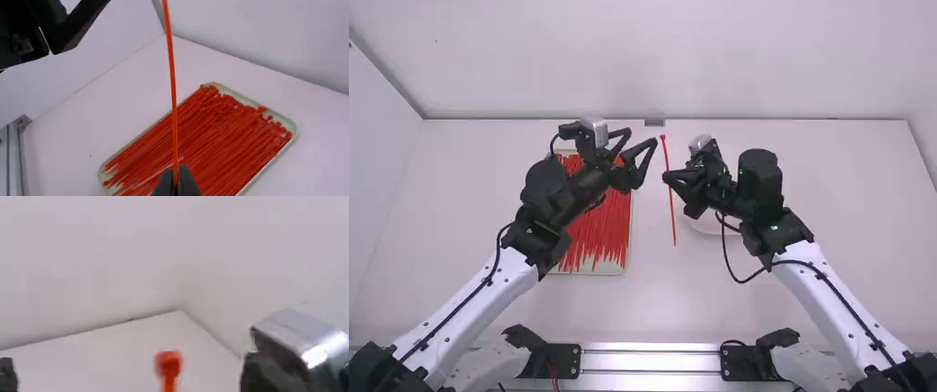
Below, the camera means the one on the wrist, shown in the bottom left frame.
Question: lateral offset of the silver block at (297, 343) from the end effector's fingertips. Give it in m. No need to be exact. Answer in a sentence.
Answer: Seen from the wrist camera, the silver block at (297, 343) is offset from the fingertips by 0.07 metres right.

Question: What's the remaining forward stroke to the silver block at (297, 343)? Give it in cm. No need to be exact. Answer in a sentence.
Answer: Ignoring sideways offset, the silver block at (297, 343) is ahead of the fingertips along the tool axis by 4 centimetres.

